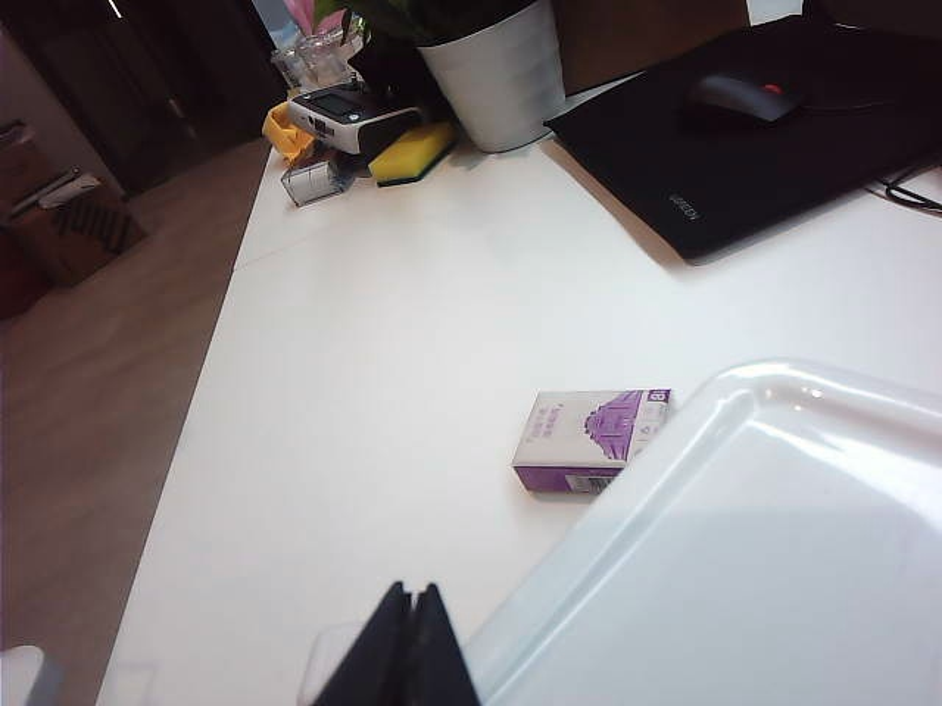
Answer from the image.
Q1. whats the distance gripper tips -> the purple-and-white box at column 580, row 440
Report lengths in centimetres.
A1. 24.8 cm

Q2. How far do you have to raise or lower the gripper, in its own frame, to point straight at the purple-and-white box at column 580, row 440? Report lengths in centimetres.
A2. down: 13.2 cm

